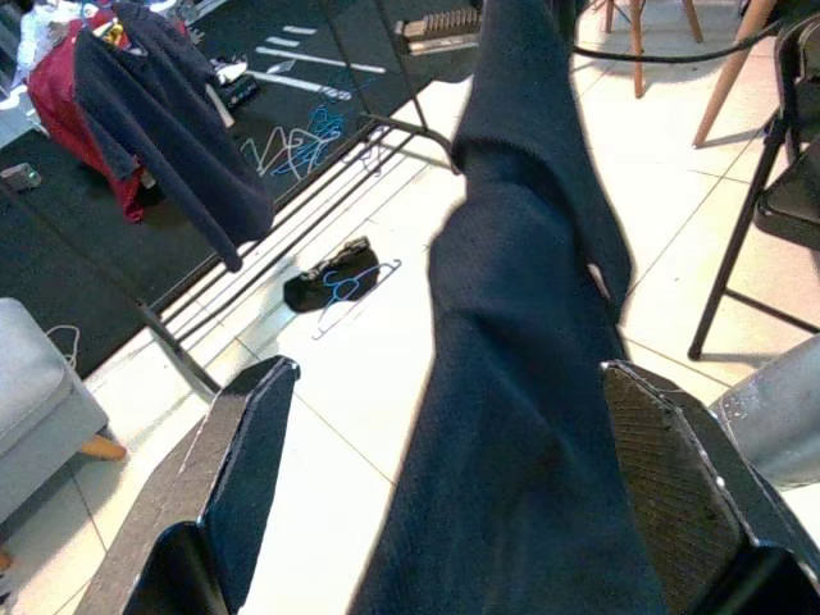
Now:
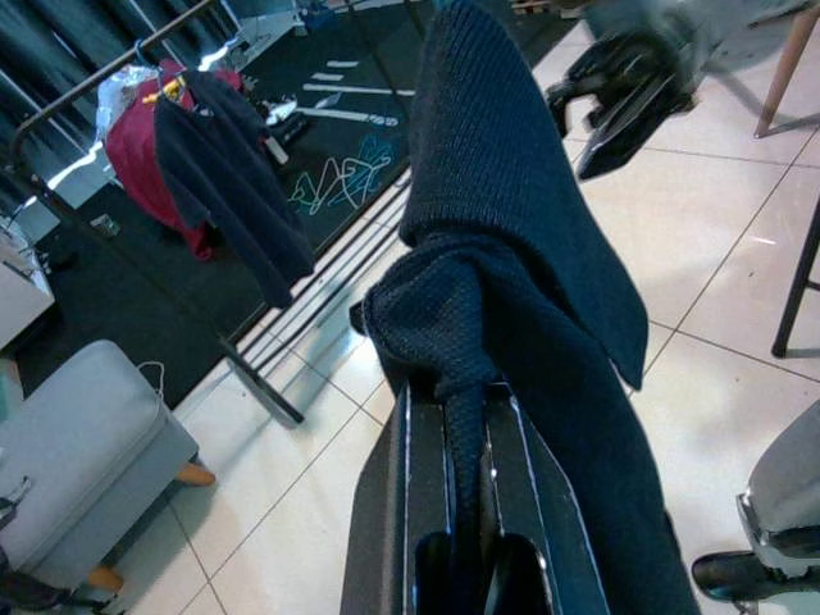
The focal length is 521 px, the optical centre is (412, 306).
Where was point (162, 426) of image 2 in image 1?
[66, 394]
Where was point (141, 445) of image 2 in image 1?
[41, 413]
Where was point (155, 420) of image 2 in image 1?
[58, 388]
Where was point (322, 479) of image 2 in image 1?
hidden
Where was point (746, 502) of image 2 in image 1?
hidden
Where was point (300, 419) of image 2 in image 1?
hidden
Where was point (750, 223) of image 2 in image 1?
[680, 229]
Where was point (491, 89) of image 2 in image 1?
moved
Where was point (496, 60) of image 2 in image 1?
moved
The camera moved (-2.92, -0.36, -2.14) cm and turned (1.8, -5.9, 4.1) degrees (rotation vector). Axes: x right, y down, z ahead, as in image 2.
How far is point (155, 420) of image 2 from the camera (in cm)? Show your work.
In image 1: (58, 388)
Lens distortion: small
Corrected for the turn = (58, 388) rotated by (-1.8, 5.9, -4.1) degrees = (136, 421)
Disparity in x = 136 - 155 = -19 px
Pixels from centre = 136 - 412 = -276 px
Depth = (focal length * move right - pixels from centre * move ahead) / disparity = (521 * (-2.92) - (-276) * (-2.14)) / (-19) = (-1521.32 - 590.64) / (-19) = -2111.96 / (-19) = 111.2 cm
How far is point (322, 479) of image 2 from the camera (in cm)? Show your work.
In image 1: hidden, so can't triangulate
Depth ~ 115.7 cm
